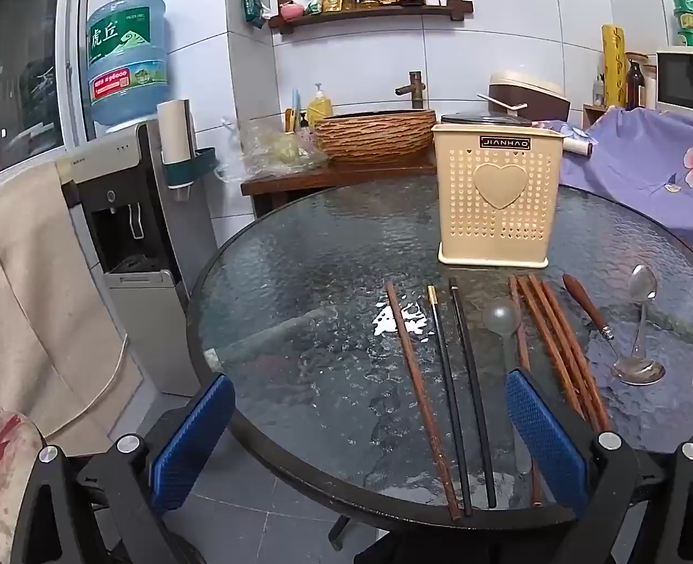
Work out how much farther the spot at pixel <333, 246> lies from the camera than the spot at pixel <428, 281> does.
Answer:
By about 0.113 m.
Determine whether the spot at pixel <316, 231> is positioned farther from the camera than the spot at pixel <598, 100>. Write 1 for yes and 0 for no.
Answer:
0
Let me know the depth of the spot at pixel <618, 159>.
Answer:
0.667 m or so.
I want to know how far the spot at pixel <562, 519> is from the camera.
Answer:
Around 0.114 m.
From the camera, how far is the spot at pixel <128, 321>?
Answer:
I'd estimate 0.971 m.
